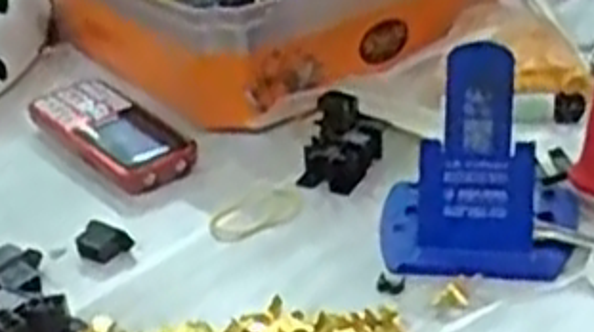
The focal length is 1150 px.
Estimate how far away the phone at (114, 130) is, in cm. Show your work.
Opposite edges: (49, 91), (179, 178)
True size across the view ≈ 9.6 cm
Size in pixels = √((179 - 49)² + (178 - 91)²) = 156 px
Distance from the camera = focal length · true size / size in pixels = 1150 · 9.6 / 156 = 70.8 cm
